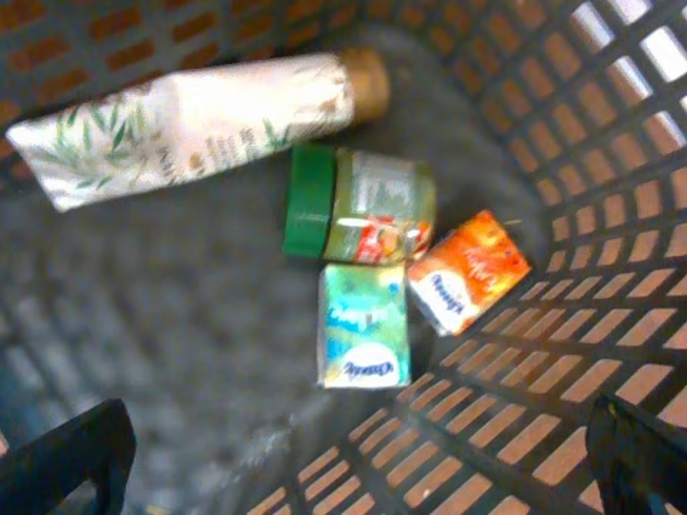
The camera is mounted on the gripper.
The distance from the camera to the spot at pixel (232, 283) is 300 millimeters.
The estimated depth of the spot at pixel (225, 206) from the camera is 308 millimeters.
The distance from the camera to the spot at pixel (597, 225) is 275 millimeters.
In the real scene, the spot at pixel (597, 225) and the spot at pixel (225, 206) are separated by 234 millimeters, point to point.
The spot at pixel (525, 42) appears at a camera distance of 250 millimeters.
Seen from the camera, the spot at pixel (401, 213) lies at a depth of 257 millimeters.
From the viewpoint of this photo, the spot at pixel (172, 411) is 282 millimeters away.
